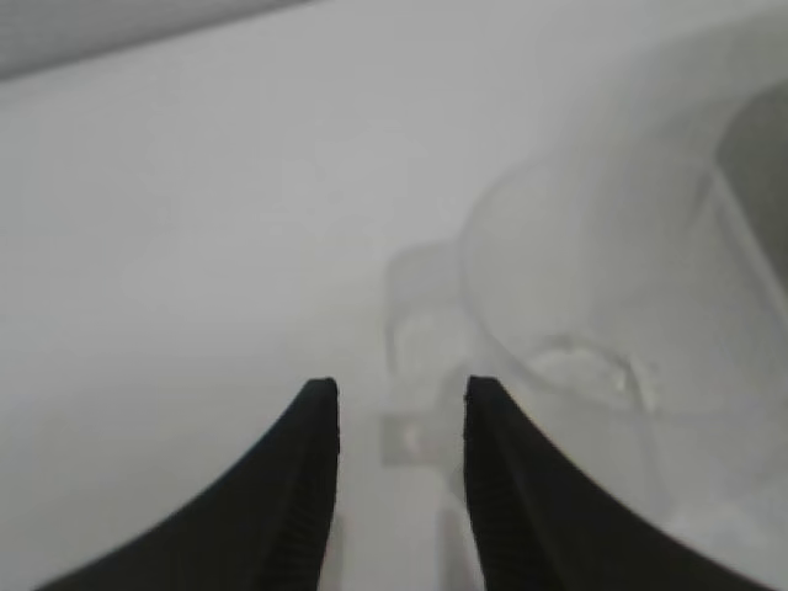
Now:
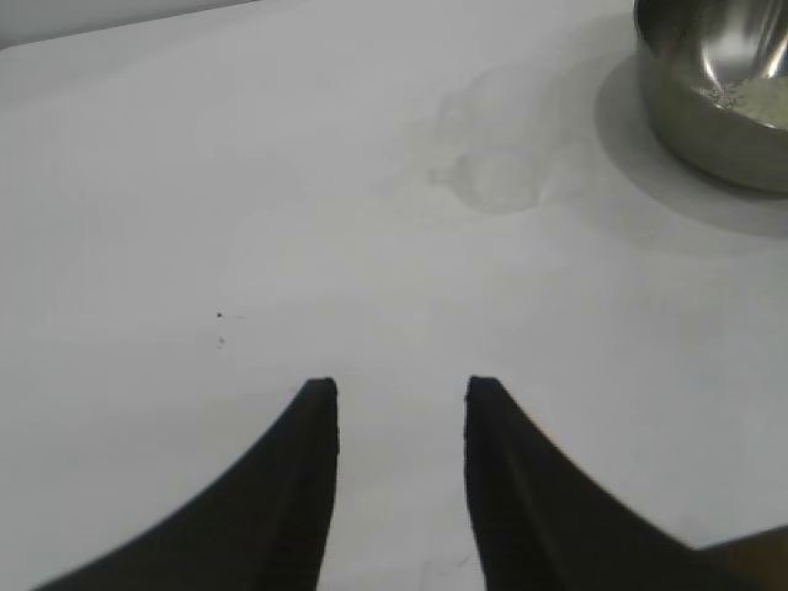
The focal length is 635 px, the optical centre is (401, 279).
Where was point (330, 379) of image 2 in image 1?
on the gripper
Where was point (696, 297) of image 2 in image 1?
out of view
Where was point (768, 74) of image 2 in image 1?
out of view
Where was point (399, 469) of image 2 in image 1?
out of view
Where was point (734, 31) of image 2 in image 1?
out of view
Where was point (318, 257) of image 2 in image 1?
out of view
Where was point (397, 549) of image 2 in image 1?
out of view
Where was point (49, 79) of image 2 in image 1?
out of view
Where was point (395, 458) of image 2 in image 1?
out of view
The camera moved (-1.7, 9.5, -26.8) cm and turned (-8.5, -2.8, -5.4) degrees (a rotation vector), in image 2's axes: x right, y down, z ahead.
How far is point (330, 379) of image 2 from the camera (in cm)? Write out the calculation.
Match in image 1: it moves with the camera, so can't triangulate
Depth ≈ 11.4 cm
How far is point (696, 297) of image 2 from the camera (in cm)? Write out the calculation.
Match in image 1: out of view, so can't triangulate
Depth ≈ 32.7 cm
